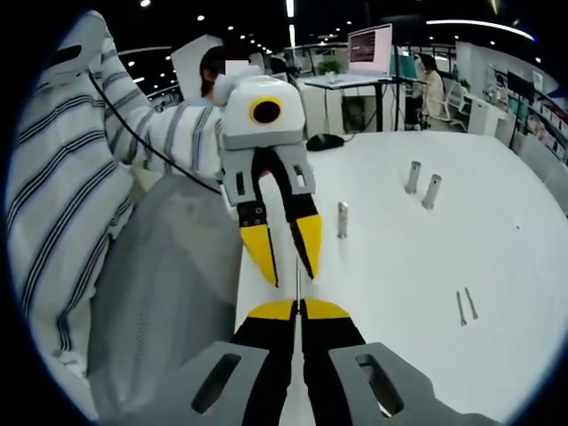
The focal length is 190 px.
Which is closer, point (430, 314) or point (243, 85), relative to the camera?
point (243, 85)

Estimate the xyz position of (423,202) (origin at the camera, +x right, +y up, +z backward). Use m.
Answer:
(0.241, 0.025, -0.287)

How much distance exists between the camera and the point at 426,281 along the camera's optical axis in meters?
0.197

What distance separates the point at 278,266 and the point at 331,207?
14.3 cm

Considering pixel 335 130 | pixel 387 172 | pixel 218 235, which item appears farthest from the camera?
pixel 335 130

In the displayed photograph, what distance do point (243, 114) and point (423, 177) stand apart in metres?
0.394

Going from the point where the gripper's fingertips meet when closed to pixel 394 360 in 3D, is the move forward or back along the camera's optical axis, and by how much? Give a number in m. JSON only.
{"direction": "back", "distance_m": 0.083}

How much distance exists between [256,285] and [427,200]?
0.319 metres

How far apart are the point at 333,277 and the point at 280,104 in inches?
8.33

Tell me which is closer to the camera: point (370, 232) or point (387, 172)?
point (370, 232)

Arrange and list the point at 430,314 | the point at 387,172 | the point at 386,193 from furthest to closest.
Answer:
the point at 387,172
the point at 386,193
the point at 430,314

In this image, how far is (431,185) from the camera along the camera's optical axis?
0.254m

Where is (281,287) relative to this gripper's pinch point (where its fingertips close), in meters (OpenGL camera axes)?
(-0.020, -0.034, -0.116)

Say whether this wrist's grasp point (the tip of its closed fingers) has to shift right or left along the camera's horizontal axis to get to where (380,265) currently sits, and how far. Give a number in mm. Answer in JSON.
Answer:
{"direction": "right", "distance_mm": 116}

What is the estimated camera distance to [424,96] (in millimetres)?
1406

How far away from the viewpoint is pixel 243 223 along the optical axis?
0.136 meters

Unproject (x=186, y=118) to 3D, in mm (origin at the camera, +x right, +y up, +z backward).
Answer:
(-153, 140, -212)

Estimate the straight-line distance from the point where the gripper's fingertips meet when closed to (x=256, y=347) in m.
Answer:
0.072

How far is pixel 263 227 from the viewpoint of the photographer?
0.441 feet

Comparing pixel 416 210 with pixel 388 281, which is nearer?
pixel 388 281

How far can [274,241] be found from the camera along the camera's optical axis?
300 millimetres

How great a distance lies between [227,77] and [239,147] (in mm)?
70

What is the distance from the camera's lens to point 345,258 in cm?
25.4

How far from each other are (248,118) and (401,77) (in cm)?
192.6

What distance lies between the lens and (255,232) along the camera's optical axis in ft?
0.436

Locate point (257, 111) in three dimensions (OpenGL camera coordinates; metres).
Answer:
(-0.028, 0.083, -0.131)

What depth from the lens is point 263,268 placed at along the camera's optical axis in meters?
0.128
